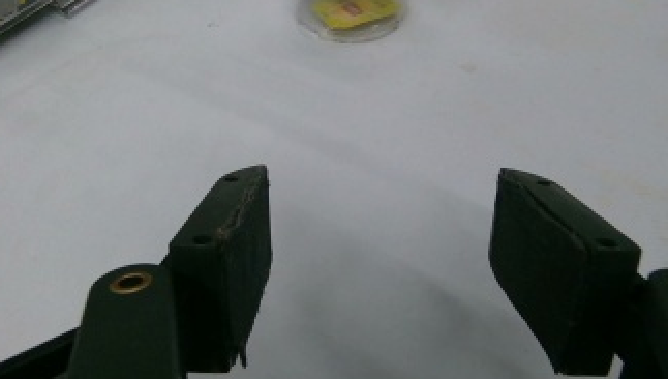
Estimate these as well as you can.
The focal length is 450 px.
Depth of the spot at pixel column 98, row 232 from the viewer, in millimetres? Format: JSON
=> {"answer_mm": 137}
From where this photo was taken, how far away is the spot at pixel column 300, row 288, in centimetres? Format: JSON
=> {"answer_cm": 12.3}
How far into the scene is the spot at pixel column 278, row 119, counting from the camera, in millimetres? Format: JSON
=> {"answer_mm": 160}
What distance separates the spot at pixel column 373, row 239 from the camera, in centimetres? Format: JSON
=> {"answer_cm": 13.1}
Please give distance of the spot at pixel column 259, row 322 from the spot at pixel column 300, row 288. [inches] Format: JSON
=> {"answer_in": 0.5}
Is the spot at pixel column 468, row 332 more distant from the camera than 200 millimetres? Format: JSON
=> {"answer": false}
